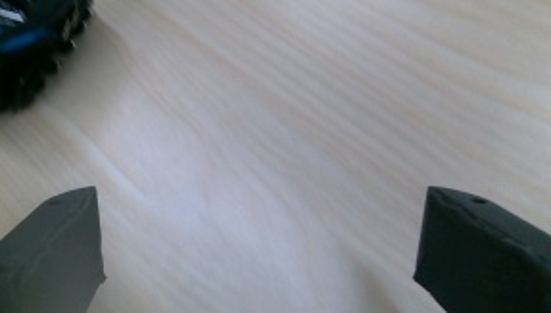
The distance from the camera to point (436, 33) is 0.179 m.
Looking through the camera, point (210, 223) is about 0.128 m away.
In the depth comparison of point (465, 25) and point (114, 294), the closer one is point (114, 294).
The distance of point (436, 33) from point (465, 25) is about 0.013 m.
